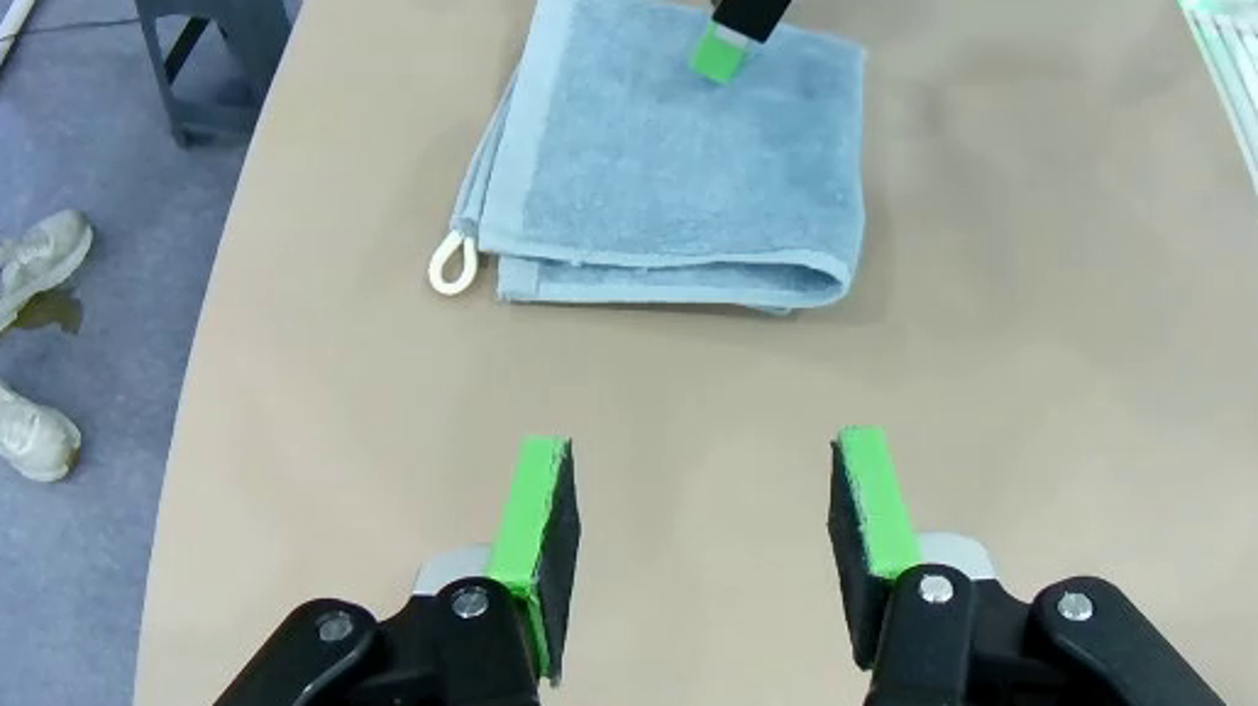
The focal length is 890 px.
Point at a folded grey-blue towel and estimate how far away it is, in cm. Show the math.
Pixel: (682, 157)
Edge pixels: (483, 140), (861, 155)
Size in pixels = sqrt((861 - 483)^2 + (155 - 140)^2) = 378 px
True size: about 19.7 cm
Distance from the camera = focal length * true size / size in pixels = 890 * 19.7 / 378 = 46.4 cm
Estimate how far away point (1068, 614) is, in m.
0.092
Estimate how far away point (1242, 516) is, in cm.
38.2
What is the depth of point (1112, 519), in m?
0.377
